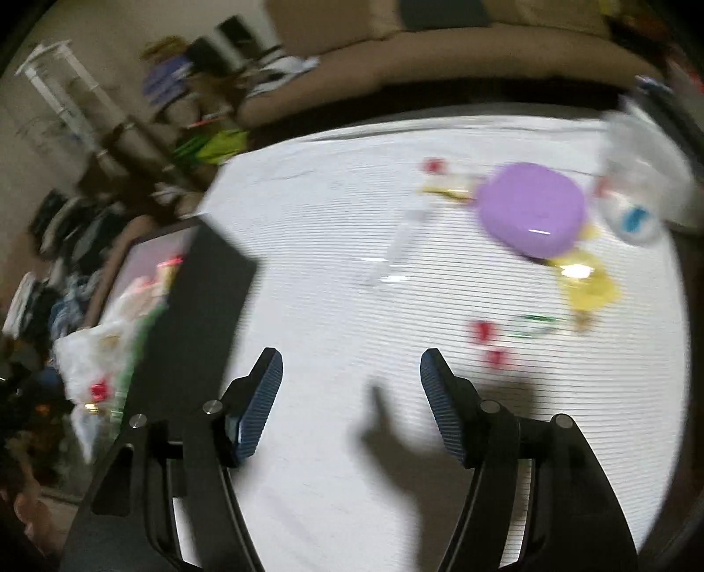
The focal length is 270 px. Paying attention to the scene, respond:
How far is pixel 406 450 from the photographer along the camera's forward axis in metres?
0.190

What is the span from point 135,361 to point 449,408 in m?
0.250

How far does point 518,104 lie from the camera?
0.336 metres

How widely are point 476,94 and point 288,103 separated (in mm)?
687

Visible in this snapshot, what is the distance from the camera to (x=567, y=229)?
191 millimetres

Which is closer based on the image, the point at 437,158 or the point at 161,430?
the point at 161,430

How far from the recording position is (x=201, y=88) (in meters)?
1.218

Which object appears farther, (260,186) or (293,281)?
(260,186)

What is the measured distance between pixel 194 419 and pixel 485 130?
0.444m

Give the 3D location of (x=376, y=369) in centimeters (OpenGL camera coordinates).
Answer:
(2.5, -7.8, -23.6)

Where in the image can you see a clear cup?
(634, 194)

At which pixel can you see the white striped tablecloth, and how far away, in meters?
[352,286], 0.288 meters

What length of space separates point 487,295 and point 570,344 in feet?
0.308

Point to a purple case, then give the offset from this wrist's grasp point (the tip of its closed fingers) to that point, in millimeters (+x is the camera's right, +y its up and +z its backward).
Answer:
(533, 209), offset (177, 108, -83)

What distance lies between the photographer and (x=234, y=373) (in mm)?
293

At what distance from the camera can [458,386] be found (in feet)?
0.274

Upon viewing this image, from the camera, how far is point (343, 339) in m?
0.264

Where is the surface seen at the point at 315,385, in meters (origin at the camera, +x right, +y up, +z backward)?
(-0.032, -0.100, -0.250)

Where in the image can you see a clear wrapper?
(396, 251)

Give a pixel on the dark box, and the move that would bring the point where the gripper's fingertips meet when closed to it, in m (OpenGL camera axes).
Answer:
(207,282), offset (-0.159, 0.037, -0.146)

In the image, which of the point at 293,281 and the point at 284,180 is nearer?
the point at 293,281

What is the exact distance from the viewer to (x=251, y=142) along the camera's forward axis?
3.660ft
